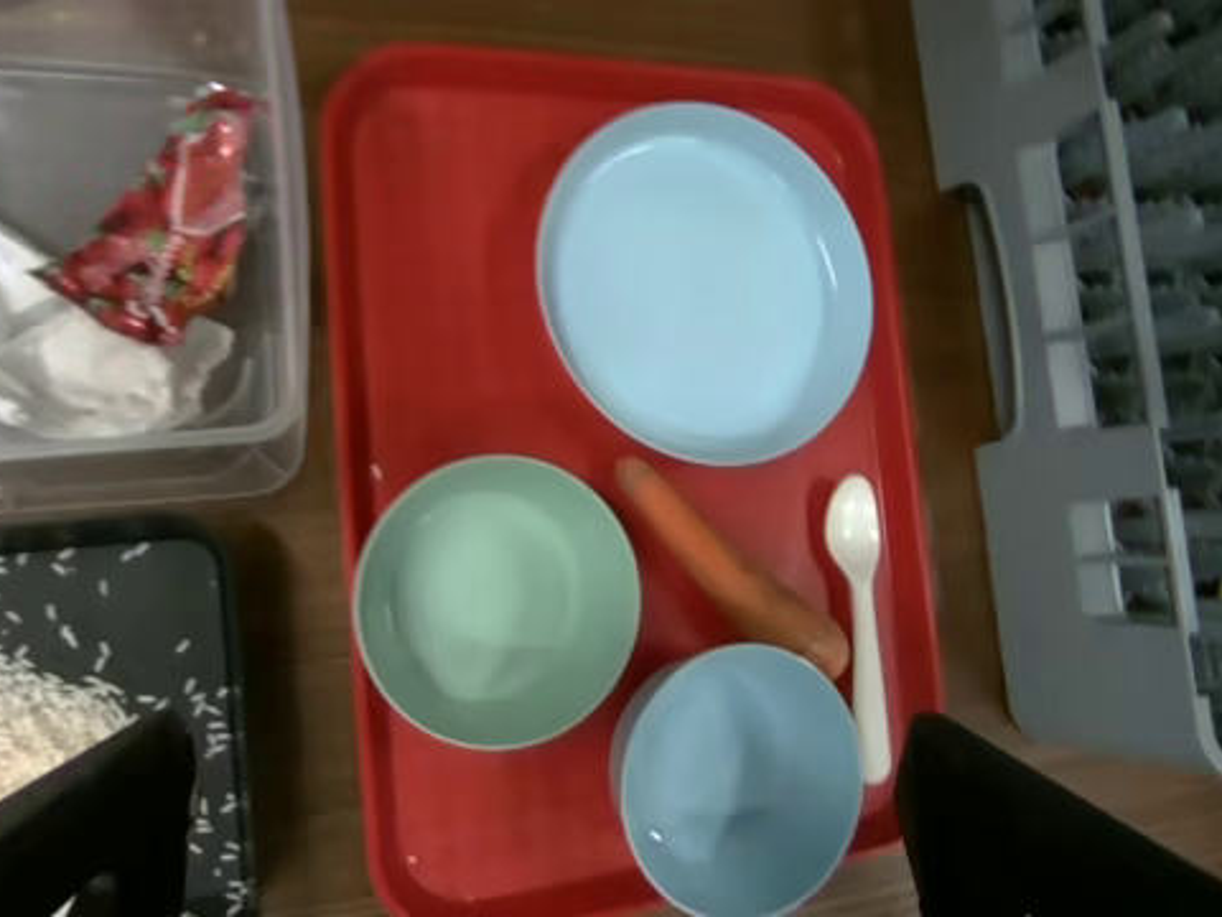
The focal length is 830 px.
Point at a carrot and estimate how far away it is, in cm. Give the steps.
Pixel: (770, 615)
Opposite edges: (623, 489), (842, 671)
Size in pixels = √((842 - 623)² + (671 - 489)²) = 285 px
Actual size ≈ 13.5 cm
Distance from the camera = focal length × actual size / size in pixels = 830 × 13.5 / 285 = 39.3 cm
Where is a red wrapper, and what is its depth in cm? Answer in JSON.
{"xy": [148, 276], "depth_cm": 32.3}
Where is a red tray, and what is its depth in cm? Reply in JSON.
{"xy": [459, 123], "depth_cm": 40.3}
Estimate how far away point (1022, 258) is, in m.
0.438
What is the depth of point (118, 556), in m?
0.341
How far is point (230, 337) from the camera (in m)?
0.350
